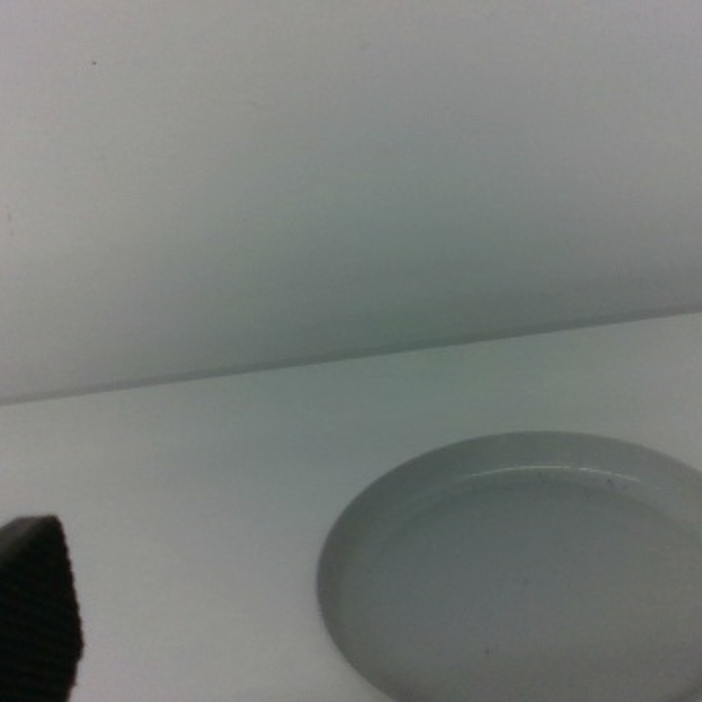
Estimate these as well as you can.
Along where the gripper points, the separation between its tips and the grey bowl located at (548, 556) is 0.25 meters.
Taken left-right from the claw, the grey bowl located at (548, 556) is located 0.07 meters to the right.
